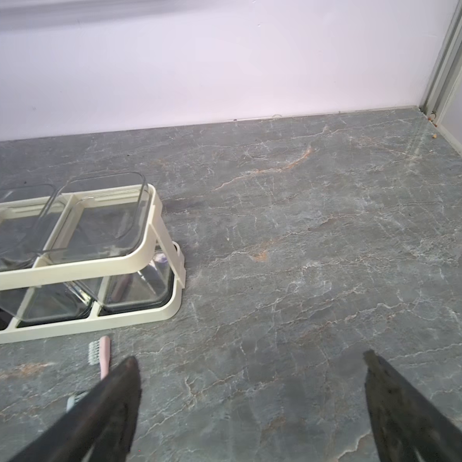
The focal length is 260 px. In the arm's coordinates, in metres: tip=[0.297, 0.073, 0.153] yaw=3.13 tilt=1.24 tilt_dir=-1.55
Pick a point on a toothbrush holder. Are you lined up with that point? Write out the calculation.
Toothbrush holder: pixel (38, 271)
Going straight down, the gripper lands at: (269, 437)
Offset right in the image ≈ -0.161 m
Offset up in the image ≈ 0.079 m
Image right, in the arm's axes = (cos(yaw), sin(yaw)) = (cos(3.13), sin(3.13)) = (-1.000, 0.012)
Image up, in the arm's axes = (-sin(yaw), cos(yaw)) = (-0.012, -1.000)
Move = offset right × image right + offset up × image up = -0.161 × (-1.000, 0.012) + 0.079 × (-0.012, -1.000) = (0.160, -0.081) m
Target = tip + move = (0.297, 0.073) + (0.160, -0.081) = (0.457, -0.008) m
Length of the move = √(0.160² + (-0.081)²) = 0.179 m
Lined up (within 0.02 m)? 0.179 ≥ 0.02, so no
